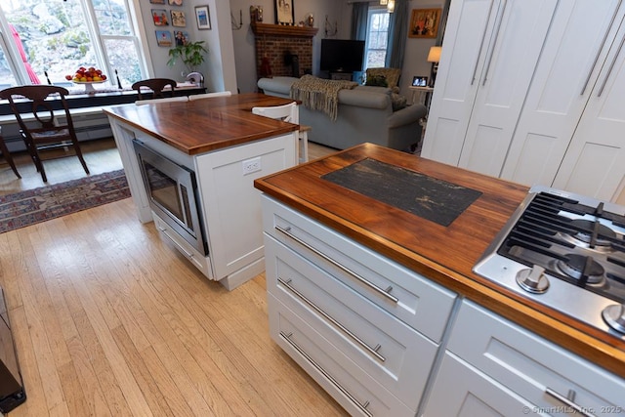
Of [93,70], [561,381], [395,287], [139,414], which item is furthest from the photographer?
[93,70]

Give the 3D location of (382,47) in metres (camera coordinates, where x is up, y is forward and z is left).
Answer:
(4.06, 7.30, -1.76)

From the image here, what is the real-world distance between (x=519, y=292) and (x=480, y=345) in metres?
0.15

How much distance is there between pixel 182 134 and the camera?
57.1 inches

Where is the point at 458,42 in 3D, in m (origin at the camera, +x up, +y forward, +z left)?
(1.19, 2.09, -1.05)

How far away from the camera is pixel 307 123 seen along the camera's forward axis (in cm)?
430

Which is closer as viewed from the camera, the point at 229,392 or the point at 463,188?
the point at 463,188

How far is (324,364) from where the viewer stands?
112 cm

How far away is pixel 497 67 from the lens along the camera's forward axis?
1.99 metres

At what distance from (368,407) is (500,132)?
6.70 ft

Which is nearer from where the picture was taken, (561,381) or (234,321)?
(561,381)

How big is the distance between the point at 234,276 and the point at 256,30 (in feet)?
18.5

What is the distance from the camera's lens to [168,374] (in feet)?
4.33

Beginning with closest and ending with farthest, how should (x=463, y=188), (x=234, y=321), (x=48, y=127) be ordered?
(x=463, y=188) → (x=234, y=321) → (x=48, y=127)

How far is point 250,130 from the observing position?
1.54 m

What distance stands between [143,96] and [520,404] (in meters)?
4.68

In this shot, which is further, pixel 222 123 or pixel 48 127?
pixel 48 127

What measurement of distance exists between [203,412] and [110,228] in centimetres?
179

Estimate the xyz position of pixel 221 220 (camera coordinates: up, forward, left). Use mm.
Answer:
(-63, 1560, 491)

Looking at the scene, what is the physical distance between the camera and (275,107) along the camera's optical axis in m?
1.99

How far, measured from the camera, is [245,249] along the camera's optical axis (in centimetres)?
177

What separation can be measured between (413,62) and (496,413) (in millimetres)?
7547

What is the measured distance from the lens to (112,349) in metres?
1.42
